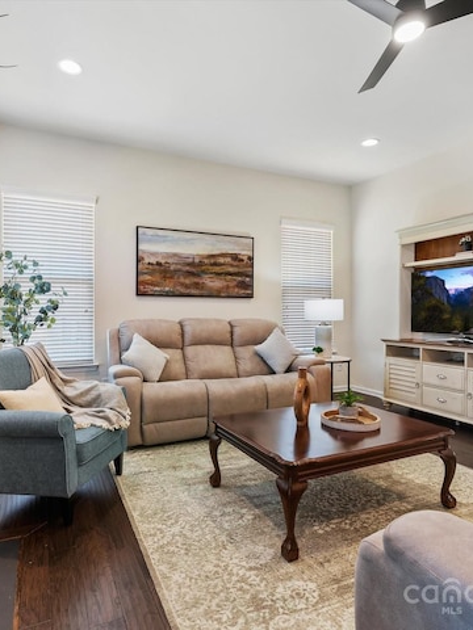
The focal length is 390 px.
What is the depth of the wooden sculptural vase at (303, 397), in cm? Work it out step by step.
Edges: (303, 367), (301, 427)
True span ~ 35.7 cm
Span in pixels = sqrt((303 - 301)**2 + (427 - 367)**2) = 60 px
Depth = focal length * true span / span in pixels = 390 * 35.7 / 60 = 232.1 cm
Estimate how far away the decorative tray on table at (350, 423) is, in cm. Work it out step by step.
Edges: (320, 419), (381, 419)
True span ~ 36.5 cm
Span in pixels = 381 - 320 = 61 px
Depth = focal length * true span / span in pixels = 390 * 36.5 / 61 = 233.4 cm
